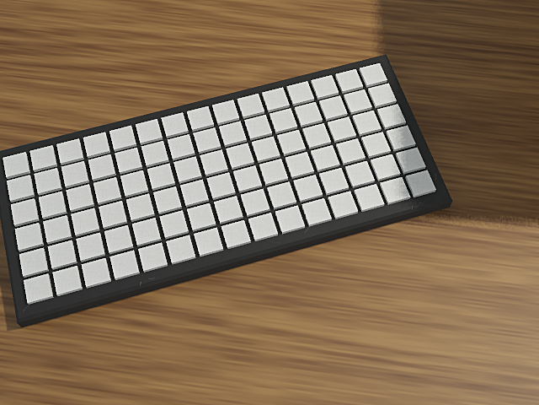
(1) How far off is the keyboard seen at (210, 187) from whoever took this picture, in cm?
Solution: 52.1
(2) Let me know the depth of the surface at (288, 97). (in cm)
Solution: 55.7
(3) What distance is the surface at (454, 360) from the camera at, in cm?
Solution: 48.6
